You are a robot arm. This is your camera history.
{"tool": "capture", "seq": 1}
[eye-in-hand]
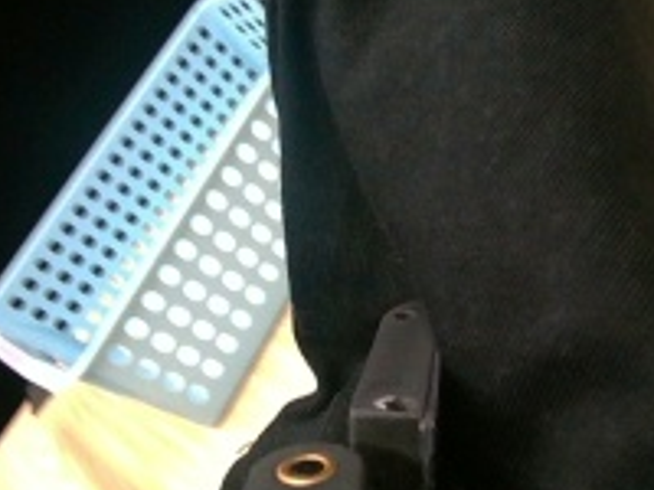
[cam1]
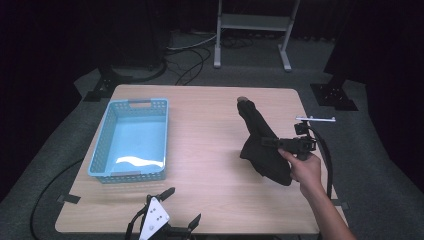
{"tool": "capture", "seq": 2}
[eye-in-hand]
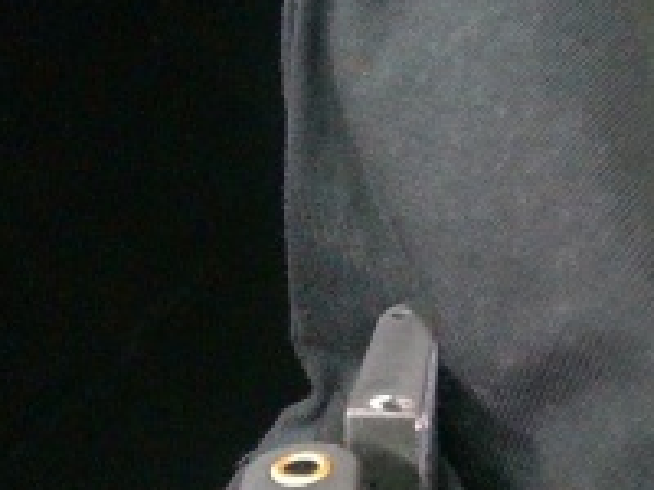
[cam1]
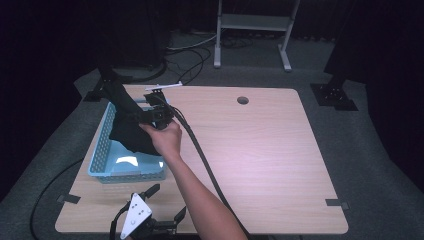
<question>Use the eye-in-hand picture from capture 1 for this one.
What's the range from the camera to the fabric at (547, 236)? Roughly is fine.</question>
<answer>3 in</answer>
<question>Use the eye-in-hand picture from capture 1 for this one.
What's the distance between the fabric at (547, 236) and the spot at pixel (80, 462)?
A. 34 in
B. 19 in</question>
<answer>B</answer>
